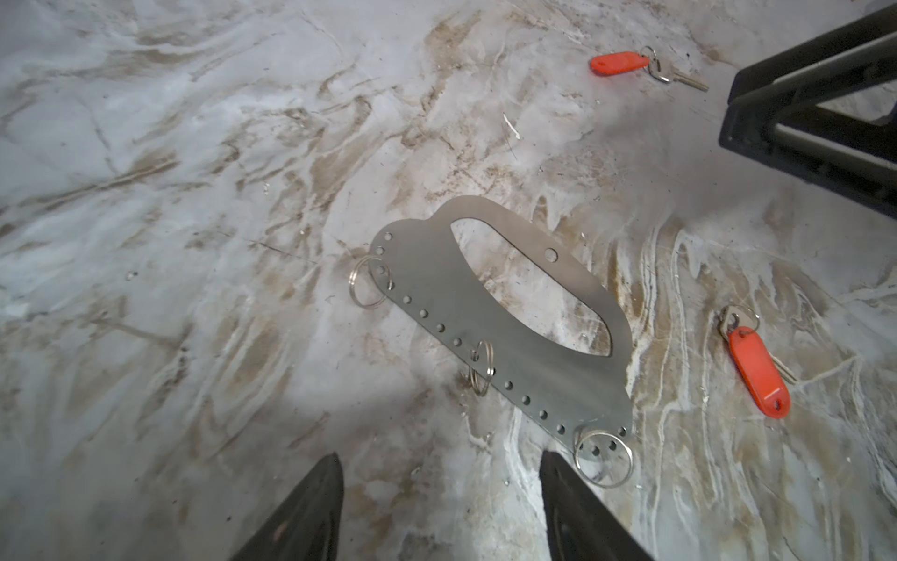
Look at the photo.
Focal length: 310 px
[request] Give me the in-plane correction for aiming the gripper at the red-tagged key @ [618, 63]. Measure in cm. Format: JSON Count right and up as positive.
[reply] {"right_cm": 13.1, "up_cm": 12.7}
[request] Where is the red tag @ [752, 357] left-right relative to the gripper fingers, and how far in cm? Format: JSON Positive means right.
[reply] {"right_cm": 17.5}
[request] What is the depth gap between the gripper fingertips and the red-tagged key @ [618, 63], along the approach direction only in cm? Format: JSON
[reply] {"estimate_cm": 21.1}
